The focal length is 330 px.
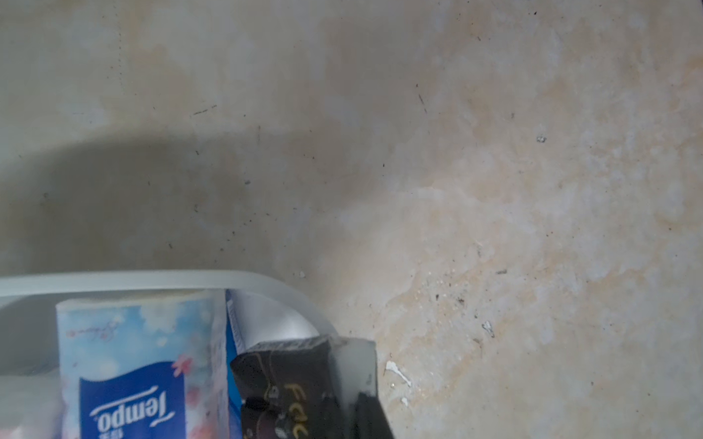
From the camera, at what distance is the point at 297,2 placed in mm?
190

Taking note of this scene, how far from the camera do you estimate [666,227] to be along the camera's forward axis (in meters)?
0.26

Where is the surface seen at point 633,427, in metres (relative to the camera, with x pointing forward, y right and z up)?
(0.247, 0.203, -0.141)

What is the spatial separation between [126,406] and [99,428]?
10 millimetres

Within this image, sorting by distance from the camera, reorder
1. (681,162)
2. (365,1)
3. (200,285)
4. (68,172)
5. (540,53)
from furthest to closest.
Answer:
(681,162) → (540,53) → (365,1) → (68,172) → (200,285)

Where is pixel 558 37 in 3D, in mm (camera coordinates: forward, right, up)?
(236, 140, 115)

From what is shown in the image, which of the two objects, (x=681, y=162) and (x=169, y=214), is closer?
(x=169, y=214)

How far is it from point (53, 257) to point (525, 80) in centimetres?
29.1

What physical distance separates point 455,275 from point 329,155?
0.344 feet

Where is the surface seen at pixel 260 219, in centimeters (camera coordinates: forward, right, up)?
(18.3, -5.1, 0.0)

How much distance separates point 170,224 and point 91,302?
66 mm

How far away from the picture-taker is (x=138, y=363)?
0.11 metres

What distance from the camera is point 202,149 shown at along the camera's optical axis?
17.6 cm

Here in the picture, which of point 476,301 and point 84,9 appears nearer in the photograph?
point 84,9

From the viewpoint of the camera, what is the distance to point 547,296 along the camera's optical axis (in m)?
0.23

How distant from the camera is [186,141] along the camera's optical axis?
0.17 metres

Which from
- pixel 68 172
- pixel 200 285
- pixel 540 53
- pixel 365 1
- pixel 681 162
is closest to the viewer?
pixel 200 285

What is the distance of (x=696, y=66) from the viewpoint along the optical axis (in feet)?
0.89

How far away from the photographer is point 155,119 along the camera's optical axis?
0.17 meters

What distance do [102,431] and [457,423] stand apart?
0.627 feet

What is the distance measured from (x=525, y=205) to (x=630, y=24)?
15.2cm

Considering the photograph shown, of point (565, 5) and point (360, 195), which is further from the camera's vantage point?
point (565, 5)

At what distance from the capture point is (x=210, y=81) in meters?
0.18
